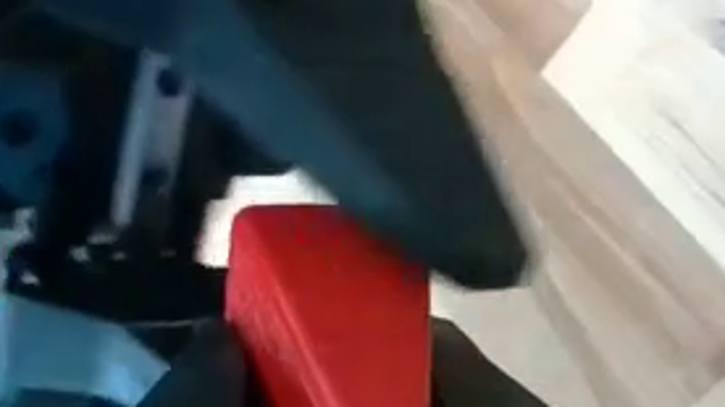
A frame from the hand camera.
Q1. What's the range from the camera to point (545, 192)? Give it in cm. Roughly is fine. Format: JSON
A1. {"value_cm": 32}

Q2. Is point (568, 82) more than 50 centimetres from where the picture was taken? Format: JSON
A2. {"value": false}

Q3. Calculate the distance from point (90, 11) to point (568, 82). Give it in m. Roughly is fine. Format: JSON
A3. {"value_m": 0.24}

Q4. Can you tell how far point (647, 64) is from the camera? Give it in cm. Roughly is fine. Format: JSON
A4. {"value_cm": 30}

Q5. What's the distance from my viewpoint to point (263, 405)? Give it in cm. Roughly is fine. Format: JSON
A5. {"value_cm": 9}

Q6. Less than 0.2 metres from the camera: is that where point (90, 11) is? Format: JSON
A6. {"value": true}

